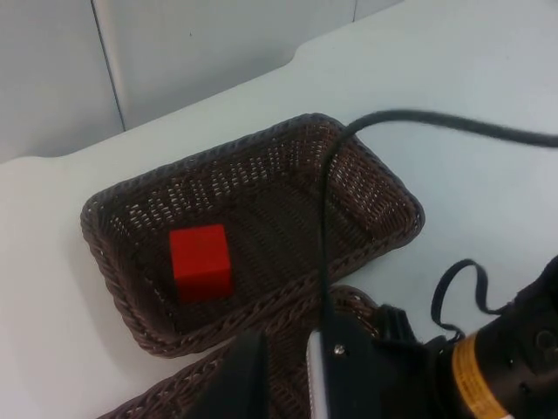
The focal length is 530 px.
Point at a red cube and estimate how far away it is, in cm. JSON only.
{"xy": [198, 248], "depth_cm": 47.6}
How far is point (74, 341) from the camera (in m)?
0.488
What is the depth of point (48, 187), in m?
0.602
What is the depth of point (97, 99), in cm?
64.6
